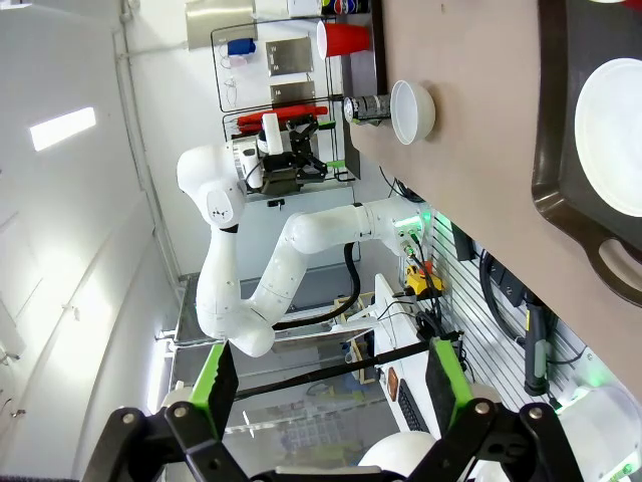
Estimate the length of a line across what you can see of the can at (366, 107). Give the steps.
True size ≈ 5.2 cm
Edge pixels: (366, 96), (367, 123)
Size in pixels = √((367 − 366)² + (123 − 96)²) = 27 px
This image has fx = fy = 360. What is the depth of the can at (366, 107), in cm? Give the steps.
Depth = focal length × true size ÷ size in pixels = 360 × 5.2 ÷ 27 = 69.3 cm
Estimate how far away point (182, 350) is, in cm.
344.1
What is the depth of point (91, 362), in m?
2.108
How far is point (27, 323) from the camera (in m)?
1.529
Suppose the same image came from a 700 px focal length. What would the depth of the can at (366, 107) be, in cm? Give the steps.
Depth = focal length × true size ÷ size in pixels = 700 × 5.2 ÷ 27 = 134.8 cm
